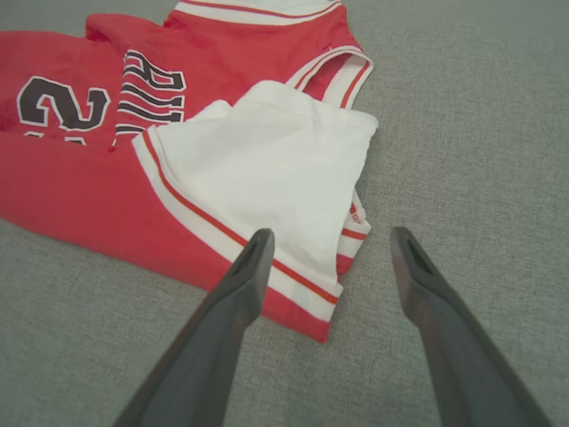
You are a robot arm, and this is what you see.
The direct distance between the surface at <44, 40> and the surface at <322, 302> works out to 33.9 cm.
For the surface at <44, 40> versus the surface at <149, 76>, the deeper object is the surface at <44, 40>.
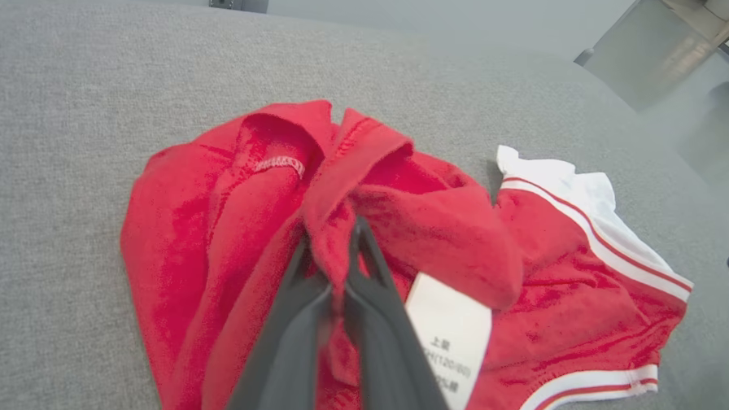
The direct distance between the surface at <454, 100> and the surface at <565, 35> works out to 74.1 cm.
For the surface at <565, 35> versus the surface at <120, 134>, the deeper object is the surface at <565, 35>.
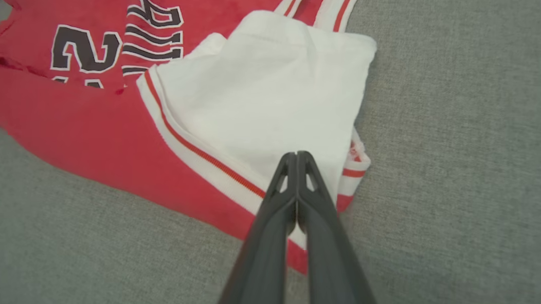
The direct distance between the surface at <486, 282> and the surface at <413, 207> works out to 4.3 cm.
For the surface at <486, 282> versus the surface at <404, 103>, the deeper object is the surface at <404, 103>.
